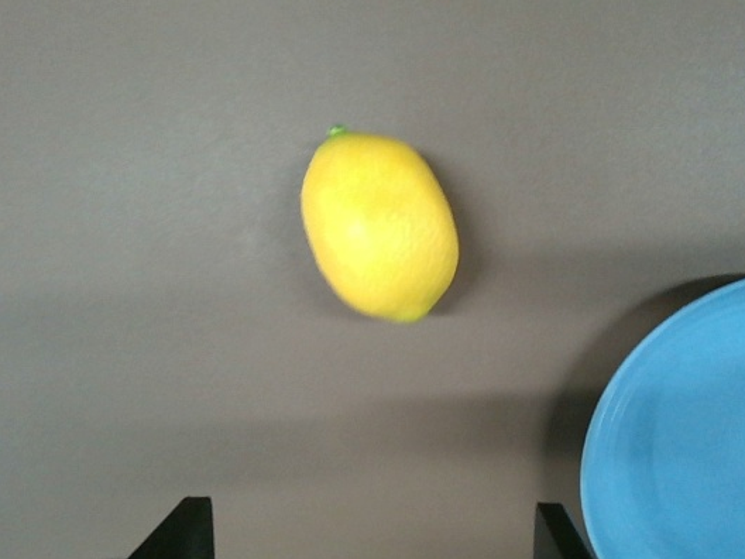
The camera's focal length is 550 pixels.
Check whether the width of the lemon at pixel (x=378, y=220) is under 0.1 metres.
yes
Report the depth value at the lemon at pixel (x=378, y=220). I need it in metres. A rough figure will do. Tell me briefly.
It's roughly 0.22 metres from the lens.
